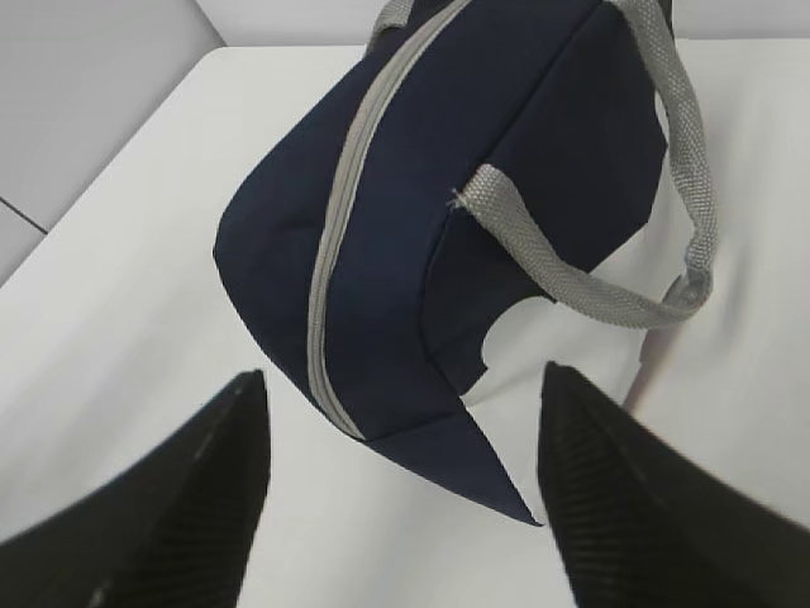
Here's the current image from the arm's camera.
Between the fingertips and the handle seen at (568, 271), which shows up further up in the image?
The handle seen at (568, 271).
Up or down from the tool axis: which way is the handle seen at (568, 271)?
Down.
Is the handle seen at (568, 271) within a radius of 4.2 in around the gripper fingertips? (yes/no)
No.
